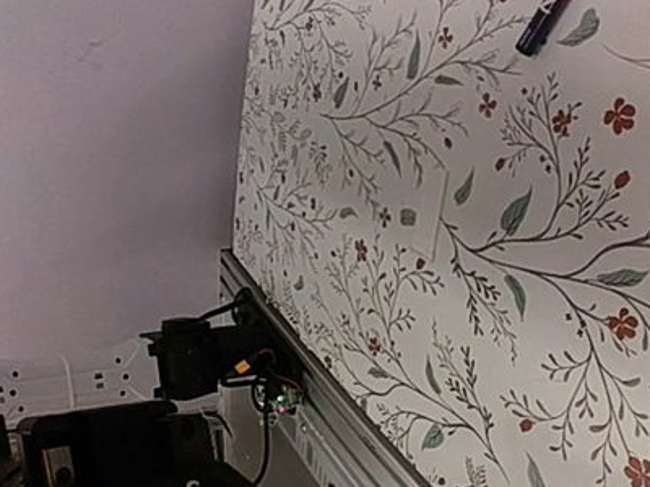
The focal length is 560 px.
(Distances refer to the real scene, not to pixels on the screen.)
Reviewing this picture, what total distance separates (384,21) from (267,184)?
28.3 centimetres

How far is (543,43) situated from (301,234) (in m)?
0.339

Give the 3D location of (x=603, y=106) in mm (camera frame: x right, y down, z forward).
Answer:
(129, -64, 230)

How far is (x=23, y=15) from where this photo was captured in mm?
596

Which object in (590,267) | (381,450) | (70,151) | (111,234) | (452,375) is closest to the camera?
(590,267)

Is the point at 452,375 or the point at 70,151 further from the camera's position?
the point at 70,151

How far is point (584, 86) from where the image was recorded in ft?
0.784

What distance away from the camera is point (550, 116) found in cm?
26.1

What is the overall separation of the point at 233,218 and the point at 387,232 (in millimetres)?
403

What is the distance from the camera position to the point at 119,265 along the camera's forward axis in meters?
0.759

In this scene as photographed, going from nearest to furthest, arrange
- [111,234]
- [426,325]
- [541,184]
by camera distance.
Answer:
[541,184] < [426,325] < [111,234]

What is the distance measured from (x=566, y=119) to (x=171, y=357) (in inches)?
17.98

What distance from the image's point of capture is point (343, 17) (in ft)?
1.494

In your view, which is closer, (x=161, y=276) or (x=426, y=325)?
(x=426, y=325)

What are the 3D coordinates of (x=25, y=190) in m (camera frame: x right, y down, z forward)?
(-0.403, -0.067, 0.670)

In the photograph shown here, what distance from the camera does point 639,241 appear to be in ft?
0.712

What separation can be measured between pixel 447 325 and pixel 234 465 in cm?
64.3

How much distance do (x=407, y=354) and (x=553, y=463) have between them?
14.7 cm

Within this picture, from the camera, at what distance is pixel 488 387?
315 mm

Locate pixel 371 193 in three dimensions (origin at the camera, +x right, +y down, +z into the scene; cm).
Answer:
(3.6, -3.8, 42.6)

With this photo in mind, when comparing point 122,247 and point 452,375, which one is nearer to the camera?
point 452,375

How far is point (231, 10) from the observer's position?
0.706m

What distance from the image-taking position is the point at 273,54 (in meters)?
0.611
